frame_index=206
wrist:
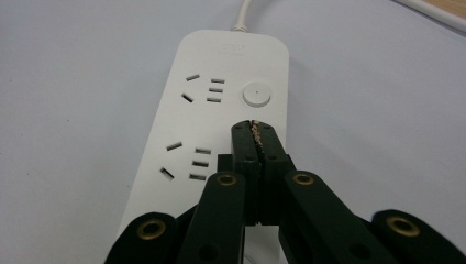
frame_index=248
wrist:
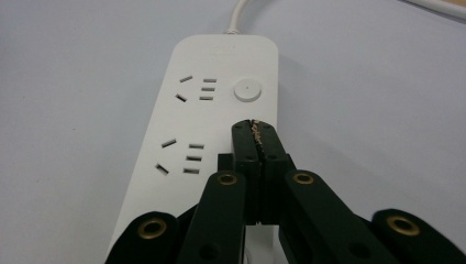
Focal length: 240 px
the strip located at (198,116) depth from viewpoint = 13 cm
